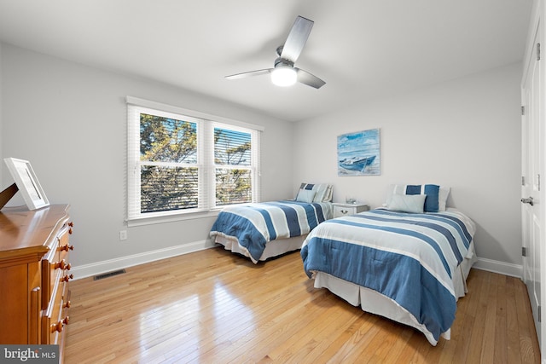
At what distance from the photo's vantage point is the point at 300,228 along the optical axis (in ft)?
11.4

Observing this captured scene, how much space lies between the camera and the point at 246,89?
11.0ft

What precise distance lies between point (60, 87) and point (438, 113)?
4.64 metres

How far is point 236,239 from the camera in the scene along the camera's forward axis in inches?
127

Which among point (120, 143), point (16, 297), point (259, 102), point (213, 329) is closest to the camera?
point (16, 297)

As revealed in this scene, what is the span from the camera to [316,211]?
3803mm

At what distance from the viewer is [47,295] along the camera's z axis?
0.90 m

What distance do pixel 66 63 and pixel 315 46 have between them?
2722 millimetres

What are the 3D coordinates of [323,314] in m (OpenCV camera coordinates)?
(0.42, 1.10, 1.93)

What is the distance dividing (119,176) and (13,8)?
1.70 meters

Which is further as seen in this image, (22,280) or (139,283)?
(139,283)

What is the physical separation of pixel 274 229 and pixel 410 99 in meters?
2.78

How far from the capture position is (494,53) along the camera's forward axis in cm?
246

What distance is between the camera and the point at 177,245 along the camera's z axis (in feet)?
11.1

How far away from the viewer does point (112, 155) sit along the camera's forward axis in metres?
2.86

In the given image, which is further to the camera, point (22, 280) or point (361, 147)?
point (361, 147)

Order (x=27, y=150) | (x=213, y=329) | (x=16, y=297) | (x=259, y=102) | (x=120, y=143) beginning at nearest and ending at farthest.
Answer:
1. (x=16, y=297)
2. (x=213, y=329)
3. (x=27, y=150)
4. (x=120, y=143)
5. (x=259, y=102)

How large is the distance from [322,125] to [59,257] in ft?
13.9

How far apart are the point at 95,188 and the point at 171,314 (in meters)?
1.81

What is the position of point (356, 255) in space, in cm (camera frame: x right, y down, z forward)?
(70, 61, 195)

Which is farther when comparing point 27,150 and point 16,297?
point 27,150

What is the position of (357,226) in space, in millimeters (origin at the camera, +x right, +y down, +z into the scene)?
(763, 403, 2107)

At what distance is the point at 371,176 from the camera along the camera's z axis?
3875 mm
